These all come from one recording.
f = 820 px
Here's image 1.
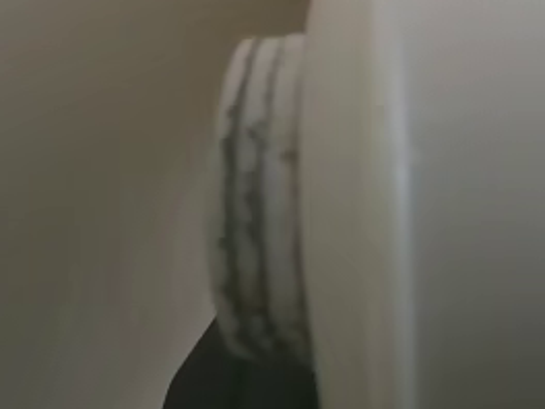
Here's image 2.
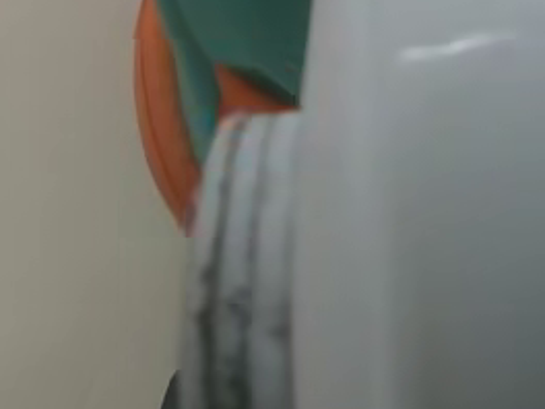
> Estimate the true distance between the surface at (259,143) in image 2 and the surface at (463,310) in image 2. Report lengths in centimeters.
The vector from the surface at (259,143) in image 2 to the surface at (463,310) in image 2 has a length of 2.1 cm.
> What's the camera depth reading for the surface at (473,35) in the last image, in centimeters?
The surface at (473,35) in the last image sits 6.0 cm from the camera.
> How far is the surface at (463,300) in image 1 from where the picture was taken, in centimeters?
The scene depth at the surface at (463,300) in image 1 is 5.0 cm.
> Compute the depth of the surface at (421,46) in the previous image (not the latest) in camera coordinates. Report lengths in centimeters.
The surface at (421,46) in the previous image (not the latest) lies at roughly 5.2 cm from the camera.
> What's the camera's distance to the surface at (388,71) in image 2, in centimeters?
The surface at (388,71) in image 2 has a depth from the camera of 6.0 cm.
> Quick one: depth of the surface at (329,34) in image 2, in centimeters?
The surface at (329,34) in image 2 appears at a camera distance of 6.7 cm.
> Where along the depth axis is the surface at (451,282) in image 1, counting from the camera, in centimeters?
The surface at (451,282) in image 1 lies at roughly 5.0 cm from the camera.
